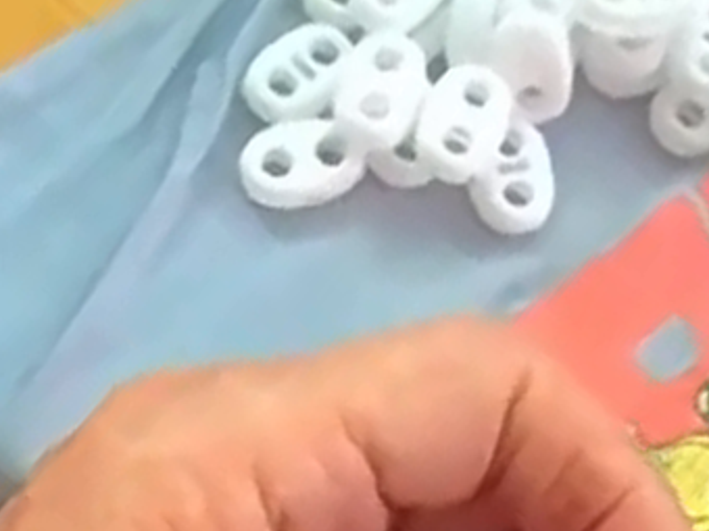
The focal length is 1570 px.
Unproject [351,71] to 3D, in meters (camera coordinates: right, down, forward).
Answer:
(-0.001, -0.035, 0.285)

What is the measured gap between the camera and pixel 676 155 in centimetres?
29.9

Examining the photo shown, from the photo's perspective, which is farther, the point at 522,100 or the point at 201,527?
the point at 522,100

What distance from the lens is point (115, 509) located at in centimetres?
17.1

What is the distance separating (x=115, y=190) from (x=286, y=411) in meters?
0.109

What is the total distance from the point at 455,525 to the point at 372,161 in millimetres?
91

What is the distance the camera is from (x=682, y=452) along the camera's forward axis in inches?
11.01

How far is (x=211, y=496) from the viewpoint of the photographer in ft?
0.560

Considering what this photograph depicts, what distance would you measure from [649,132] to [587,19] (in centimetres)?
2.6

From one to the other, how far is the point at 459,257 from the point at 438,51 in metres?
0.039

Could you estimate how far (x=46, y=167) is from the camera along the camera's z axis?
278mm

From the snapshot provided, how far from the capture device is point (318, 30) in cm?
29.1

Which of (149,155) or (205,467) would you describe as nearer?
(205,467)

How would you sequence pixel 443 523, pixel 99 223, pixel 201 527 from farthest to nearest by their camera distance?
pixel 99 223
pixel 443 523
pixel 201 527

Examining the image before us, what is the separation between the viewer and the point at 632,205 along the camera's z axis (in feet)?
0.964

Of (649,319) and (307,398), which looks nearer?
(307,398)

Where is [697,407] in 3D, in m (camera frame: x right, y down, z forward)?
(0.061, 0.025, 0.283)

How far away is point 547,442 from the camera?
187 millimetres

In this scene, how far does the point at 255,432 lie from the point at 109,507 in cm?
1.8

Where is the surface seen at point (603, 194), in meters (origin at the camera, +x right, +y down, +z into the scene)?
(0.046, -0.013, 0.293)

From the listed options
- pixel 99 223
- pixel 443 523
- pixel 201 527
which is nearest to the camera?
pixel 201 527

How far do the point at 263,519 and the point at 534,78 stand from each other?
0.140 meters

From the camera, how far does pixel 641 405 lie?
0.281 metres
